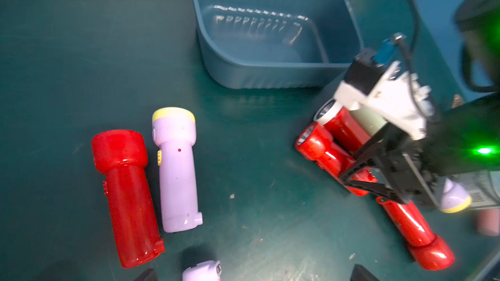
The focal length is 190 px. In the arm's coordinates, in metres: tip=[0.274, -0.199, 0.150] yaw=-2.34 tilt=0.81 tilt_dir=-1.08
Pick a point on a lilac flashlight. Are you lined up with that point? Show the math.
Lilac flashlight: pixel (173, 119)
Spot straight below the gripper: (217, 236)
Error right in the image ~ -0.056 m
Error up in the image ~ 0.107 m
Image right, in the arm's axes = (cos(yaw), sin(yaw)) = (cos(-2.34), sin(-2.34)) = (-0.696, -0.718)
Image up, in the arm's axes = (-sin(yaw), cos(yaw)) = (0.718, -0.696)
Move = error right * image right + error up * image up = -0.056 * (-0.696, -0.718) + 0.107 * (0.718, -0.696) = (0.116, -0.034) m
New position = tip + move = (0.274, -0.199) + (0.116, -0.034) = (0.390, -0.233) m
Length of the move = sqrt(0.116**2 + (-0.034)**2) = 0.121 m
Lined up (within 0.02 m)? 0.121 >= 0.02, so no
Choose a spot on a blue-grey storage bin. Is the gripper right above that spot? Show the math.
Blue-grey storage bin: pixel (278, 33)
Spot straight below the gripper: (217, 236)
Error right in the image ~ 0.085 m
Error up in the image ~ 0.296 m
Image right, in the arm's axes = (cos(yaw), sin(yaw)) = (cos(-2.34), sin(-2.34)) = (-0.696, -0.718)
Image up, in the arm's axes = (-sin(yaw), cos(yaw)) = (0.718, -0.696)
Move = error right * image right + error up * image up = 0.085 * (-0.696, -0.718) + 0.296 * (0.718, -0.696) = (0.153, -0.267) m
New position = tip + move = (0.274, -0.199) + (0.153, -0.267) = (0.427, -0.466) m
Length of the move = sqrt(0.153**2 + (-0.267)**2) = 0.308 m
Lined up (within 0.02 m)? 0.308 >= 0.02, so no
